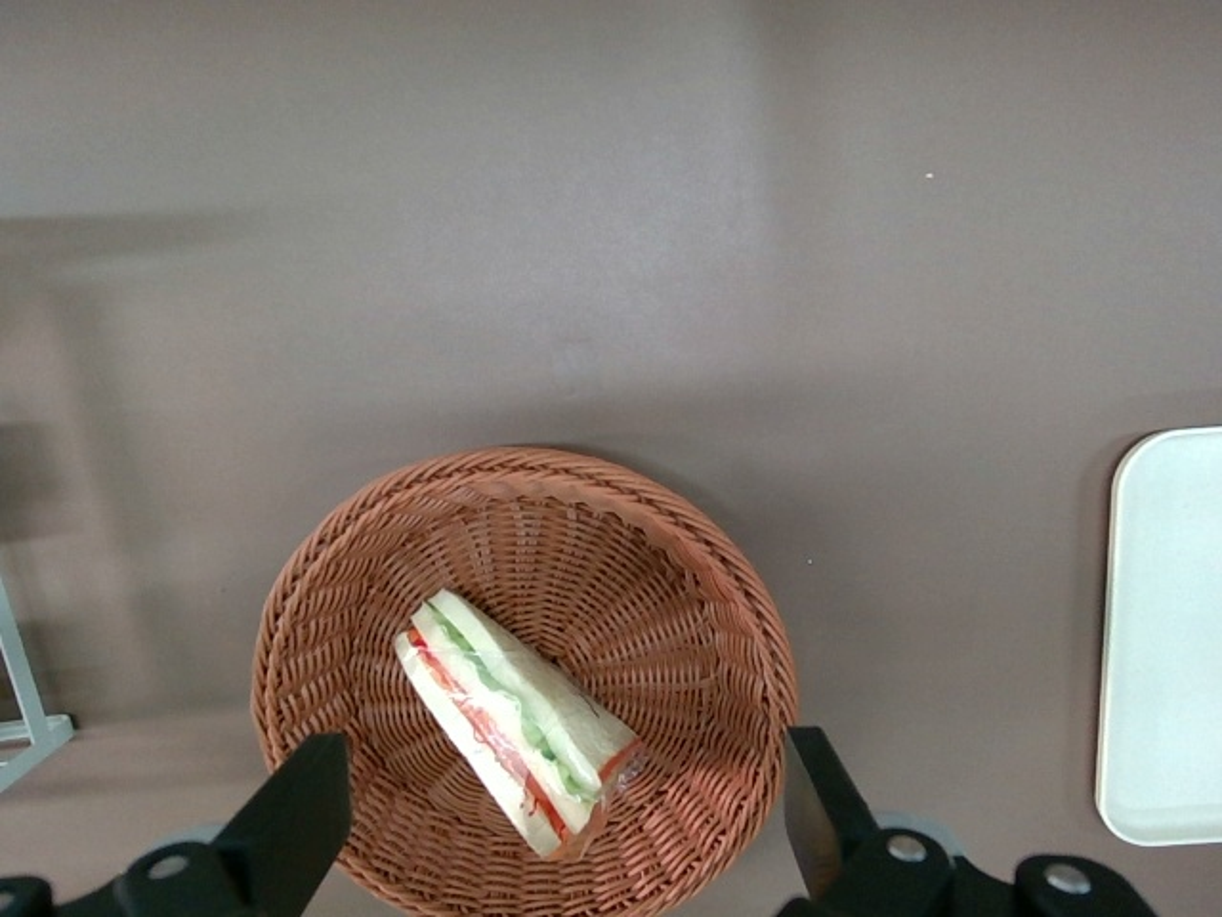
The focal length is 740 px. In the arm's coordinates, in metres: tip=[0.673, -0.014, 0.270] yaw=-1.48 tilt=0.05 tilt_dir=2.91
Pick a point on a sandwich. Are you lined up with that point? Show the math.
Sandwich: at (510, 723)
Where the gripper would land: (596, 483)
Offset right in the image ≈ -0.042 m
Offset up in the image ≈ -0.113 m
Image right, in the arm's axes = (cos(yaw), sin(yaw)) = (cos(-1.48), sin(-1.48)) = (0.091, -0.996)
Image up, in the arm's axes = (-sin(yaw), cos(yaw)) = (0.996, 0.091)
Move = offset right * image right + offset up * image up = -0.042 * (0.091, -0.996) + (-0.113) * (0.996, 0.091) = (-0.116, 0.032) m
Goal = tip + move = (0.673, -0.014) + (-0.116, 0.032) = (0.557, 0.018) m
Length of the move = sqrt((-0.116)^2 + 0.032^2) = 0.120 m
Lined up (within 0.02 m)? 0.120 >= 0.02, so no
